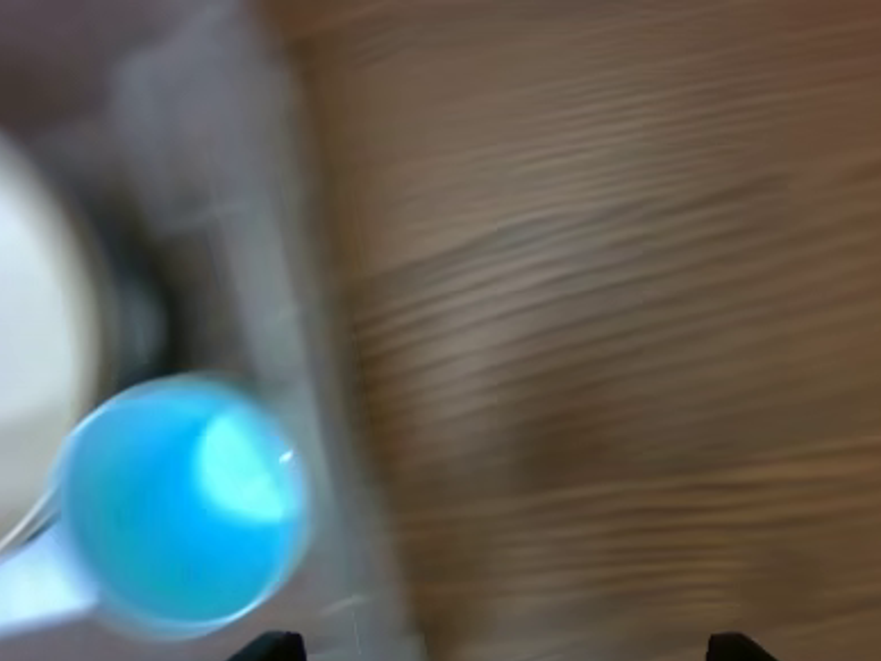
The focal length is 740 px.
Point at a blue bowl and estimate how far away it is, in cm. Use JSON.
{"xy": [182, 489], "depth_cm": 26.5}
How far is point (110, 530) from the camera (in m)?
0.239
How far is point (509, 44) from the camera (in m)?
0.316
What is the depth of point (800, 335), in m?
0.320
